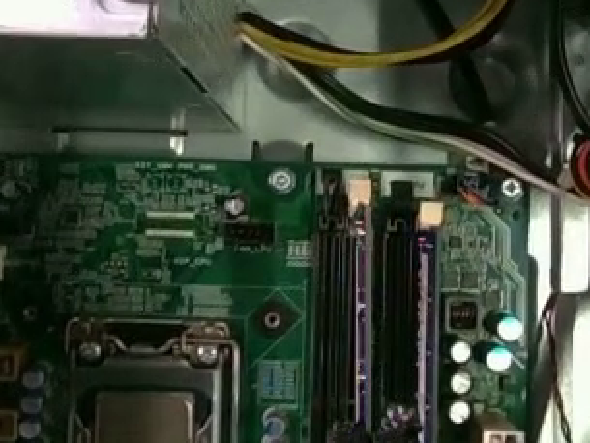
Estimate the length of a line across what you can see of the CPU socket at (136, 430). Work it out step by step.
True span: about 4.9 cm
Edge pixels: (68, 429), (232, 433)
Apparent span = sqrt((232 - 68)^2 + (433 - 429)^2) = 164 px
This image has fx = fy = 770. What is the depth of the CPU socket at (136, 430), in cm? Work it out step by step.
Distance from the camera = focal length * true span / apparent span = 770 * 4.9 / 164 = 23.0 cm
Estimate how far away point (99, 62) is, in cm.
12.1
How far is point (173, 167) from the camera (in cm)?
24.1
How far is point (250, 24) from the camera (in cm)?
23.0
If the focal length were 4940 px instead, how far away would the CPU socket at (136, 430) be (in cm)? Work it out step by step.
Distance from the camera = focal length * true span / apparent span = 4940 * 4.9 / 164 = 147.6 cm
